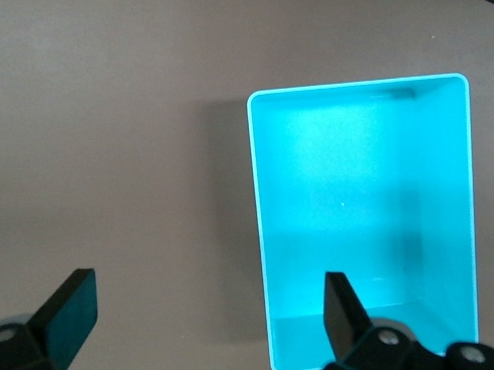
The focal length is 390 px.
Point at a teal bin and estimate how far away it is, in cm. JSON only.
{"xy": [363, 162], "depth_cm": 51.8}
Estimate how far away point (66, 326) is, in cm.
12.3
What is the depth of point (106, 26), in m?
0.491
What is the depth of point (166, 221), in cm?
51.3
